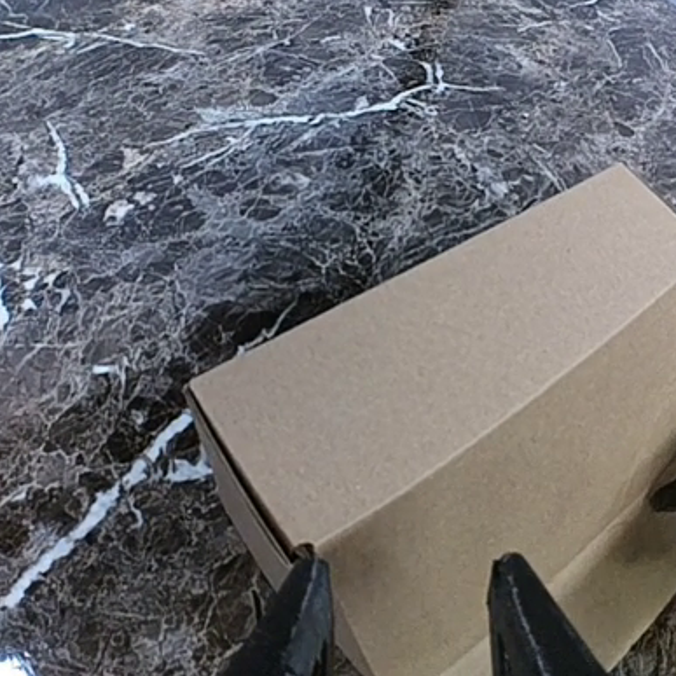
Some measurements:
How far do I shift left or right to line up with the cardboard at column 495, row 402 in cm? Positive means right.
2.0

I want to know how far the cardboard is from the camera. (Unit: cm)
14.7

